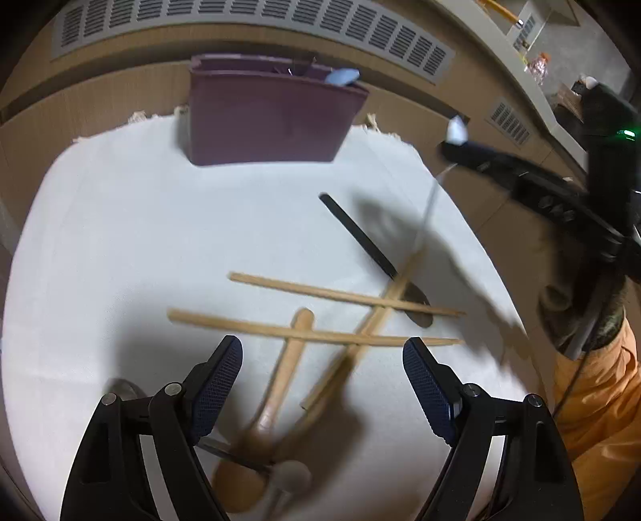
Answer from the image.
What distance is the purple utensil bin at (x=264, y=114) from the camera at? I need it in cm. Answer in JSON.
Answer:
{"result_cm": 19.6}
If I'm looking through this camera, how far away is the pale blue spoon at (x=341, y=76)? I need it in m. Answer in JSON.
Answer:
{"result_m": 0.222}
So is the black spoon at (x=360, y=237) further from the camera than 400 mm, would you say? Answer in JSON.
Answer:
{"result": false}
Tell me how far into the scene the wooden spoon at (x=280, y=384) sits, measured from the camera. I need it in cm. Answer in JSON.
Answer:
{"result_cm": 14.1}
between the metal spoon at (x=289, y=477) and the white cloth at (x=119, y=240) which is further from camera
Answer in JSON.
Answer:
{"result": "white cloth"}
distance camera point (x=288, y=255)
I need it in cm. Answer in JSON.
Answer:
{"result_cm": 19.8}
